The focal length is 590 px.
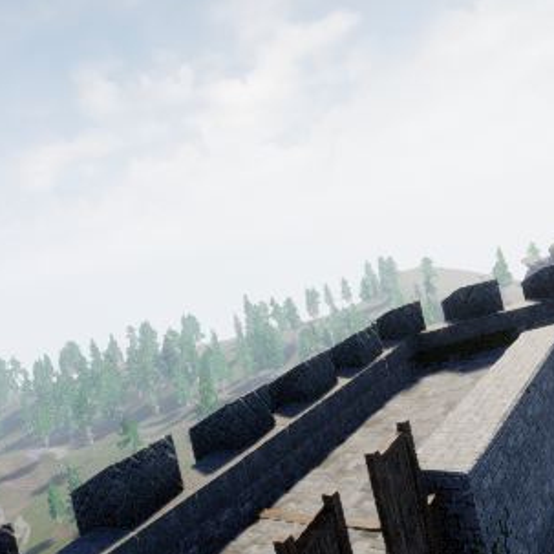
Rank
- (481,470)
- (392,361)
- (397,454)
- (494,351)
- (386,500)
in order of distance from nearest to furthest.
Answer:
(386,500), (397,454), (481,470), (392,361), (494,351)

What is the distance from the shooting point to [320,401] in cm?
1329

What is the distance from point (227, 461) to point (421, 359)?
9.68m

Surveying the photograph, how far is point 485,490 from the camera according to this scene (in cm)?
878

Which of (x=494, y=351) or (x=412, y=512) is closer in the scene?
(x=412, y=512)

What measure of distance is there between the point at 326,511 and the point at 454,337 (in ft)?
44.9

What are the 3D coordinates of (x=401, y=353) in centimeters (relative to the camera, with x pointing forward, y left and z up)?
(1749, -354, -227)

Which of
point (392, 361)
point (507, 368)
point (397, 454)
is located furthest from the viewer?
point (392, 361)

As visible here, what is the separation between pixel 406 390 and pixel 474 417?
6256 mm

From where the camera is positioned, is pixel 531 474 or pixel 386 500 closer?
pixel 386 500

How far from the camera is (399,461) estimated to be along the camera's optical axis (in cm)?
765

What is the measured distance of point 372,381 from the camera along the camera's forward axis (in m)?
15.6

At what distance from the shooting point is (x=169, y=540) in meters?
8.81

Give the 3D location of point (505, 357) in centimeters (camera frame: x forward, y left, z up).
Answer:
(1384, -511, -185)

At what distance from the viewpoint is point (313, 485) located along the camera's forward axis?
37.3ft

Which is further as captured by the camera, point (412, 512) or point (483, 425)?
point (483, 425)

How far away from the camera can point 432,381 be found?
16965mm

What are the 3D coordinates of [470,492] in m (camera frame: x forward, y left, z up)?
(8.36, -2.63, -2.99)

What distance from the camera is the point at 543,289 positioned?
66.0 feet

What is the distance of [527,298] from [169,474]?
51.7ft

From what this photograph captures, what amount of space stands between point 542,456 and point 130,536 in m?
7.86

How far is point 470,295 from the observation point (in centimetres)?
1931

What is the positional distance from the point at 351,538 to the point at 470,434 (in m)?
2.50
